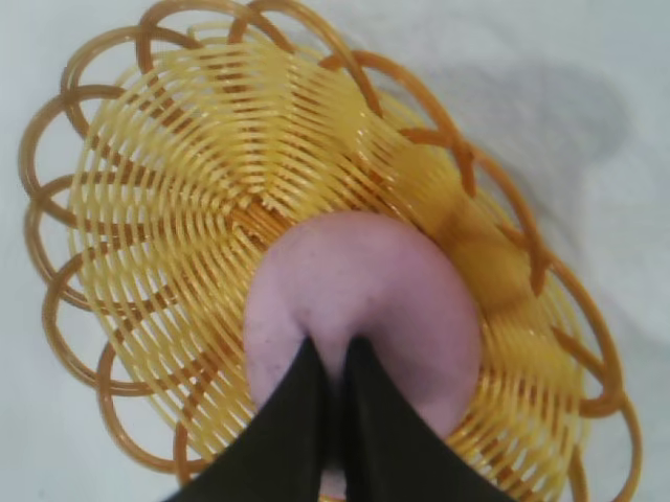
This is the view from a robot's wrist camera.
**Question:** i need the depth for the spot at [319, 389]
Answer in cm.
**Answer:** 9.8 cm

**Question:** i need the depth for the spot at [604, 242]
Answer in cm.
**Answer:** 14.2 cm

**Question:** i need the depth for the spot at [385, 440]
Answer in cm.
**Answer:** 8.1 cm

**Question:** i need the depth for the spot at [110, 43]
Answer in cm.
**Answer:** 16.8 cm

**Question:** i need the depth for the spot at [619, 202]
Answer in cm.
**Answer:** 14.1 cm

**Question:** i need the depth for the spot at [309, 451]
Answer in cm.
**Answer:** 7.7 cm

